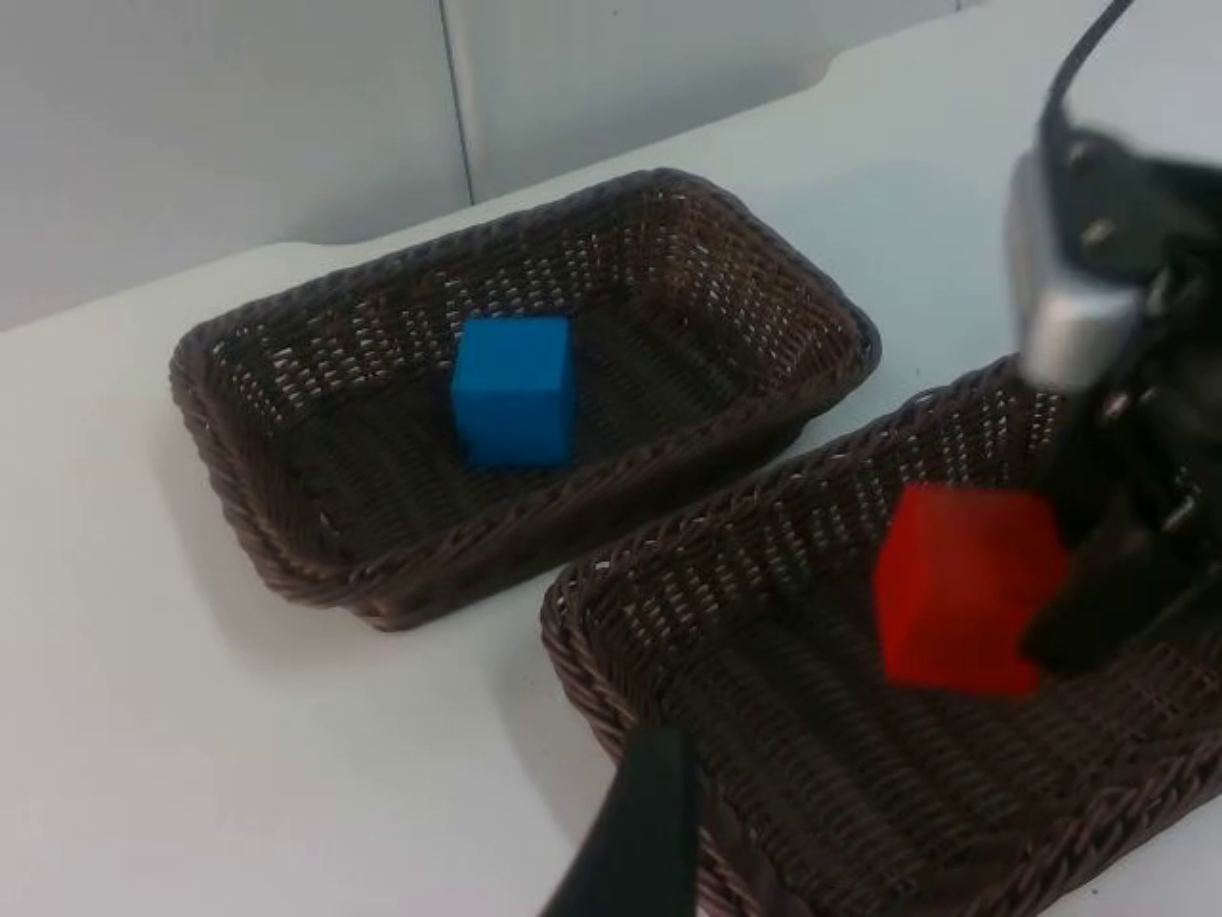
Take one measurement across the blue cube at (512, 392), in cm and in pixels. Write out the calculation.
Physical span ~ 6.9 cm
Edges: (512, 319), (512, 467)
Span in the image = 467 - 319 = 148 px
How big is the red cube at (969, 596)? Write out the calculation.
Physical span ~ 6.8 cm
Edges: (962, 690), (978, 490)
Span in the image = sqrt((978 - 962)**2 + (690 - 490)**2) = 201 px
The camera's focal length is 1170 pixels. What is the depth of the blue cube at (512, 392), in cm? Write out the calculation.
Distance from the camera = focal length * physical span / span in the image = 1170 * 6.9 / 148 = 54.5 cm
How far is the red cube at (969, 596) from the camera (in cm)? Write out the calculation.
Distance from the camera = focal length * physical span / span in the image = 1170 * 6.8 / 201 = 39.6 cm
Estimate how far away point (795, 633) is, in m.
0.49
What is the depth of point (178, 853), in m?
0.45
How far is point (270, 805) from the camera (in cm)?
46.1
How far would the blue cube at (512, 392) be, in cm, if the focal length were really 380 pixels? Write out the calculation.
Distance from the camera = focal length * physical span / span in the image = 380 * 6.9 / 148 = 17.7 cm
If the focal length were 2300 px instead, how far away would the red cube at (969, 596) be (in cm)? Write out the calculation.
Distance from the camera = focal length * physical span / span in the image = 2300 * 6.8 / 201 = 77.8 cm
